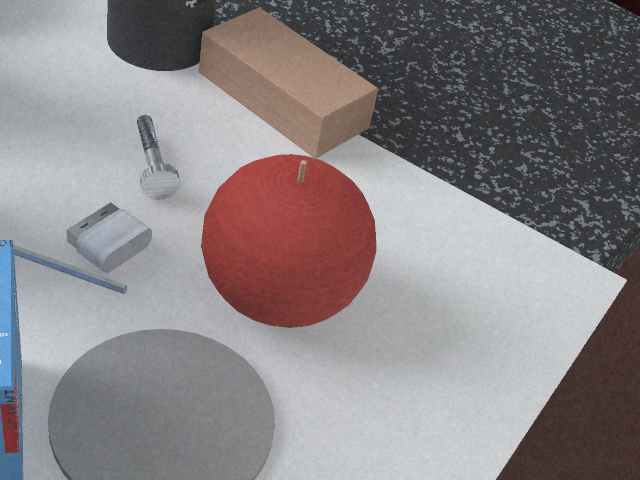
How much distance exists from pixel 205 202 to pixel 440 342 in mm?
135

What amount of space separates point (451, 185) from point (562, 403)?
107.2cm

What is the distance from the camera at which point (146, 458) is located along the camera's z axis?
409mm

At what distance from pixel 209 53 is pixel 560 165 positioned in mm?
203

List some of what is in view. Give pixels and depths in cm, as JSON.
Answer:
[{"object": "bolt", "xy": [157, 173], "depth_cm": 50.4}]

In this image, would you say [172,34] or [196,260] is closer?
[196,260]

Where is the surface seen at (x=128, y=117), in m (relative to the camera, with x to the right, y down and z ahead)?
(-0.101, -0.064, 0.557)

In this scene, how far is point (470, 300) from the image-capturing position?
1.642 ft

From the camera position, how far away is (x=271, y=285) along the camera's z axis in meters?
0.428

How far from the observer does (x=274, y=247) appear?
423mm

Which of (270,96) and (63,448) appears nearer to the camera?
(63,448)

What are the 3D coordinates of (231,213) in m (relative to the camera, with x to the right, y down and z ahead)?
(-0.036, -0.011, 0.433)

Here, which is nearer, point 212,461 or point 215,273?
point 212,461

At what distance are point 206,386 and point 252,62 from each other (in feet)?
0.651

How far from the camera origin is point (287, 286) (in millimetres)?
428

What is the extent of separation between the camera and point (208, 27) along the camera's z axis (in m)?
0.590

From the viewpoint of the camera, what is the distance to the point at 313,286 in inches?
16.91

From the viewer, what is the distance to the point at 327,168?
449mm
